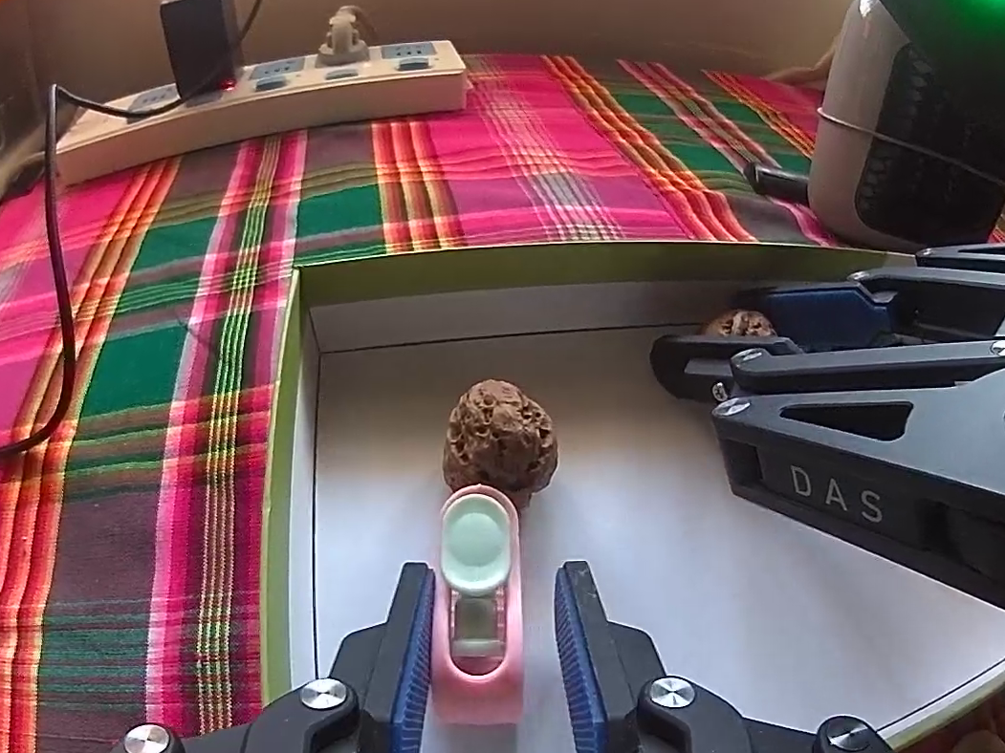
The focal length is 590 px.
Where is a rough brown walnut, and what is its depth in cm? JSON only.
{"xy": [500, 432], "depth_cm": 12.8}
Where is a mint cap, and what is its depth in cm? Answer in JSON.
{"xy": [478, 543], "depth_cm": 11.7}
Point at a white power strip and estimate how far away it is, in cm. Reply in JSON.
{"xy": [264, 97], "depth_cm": 26.7}
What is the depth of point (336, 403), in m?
0.165
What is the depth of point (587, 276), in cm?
16.8
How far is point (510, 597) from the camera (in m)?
0.113
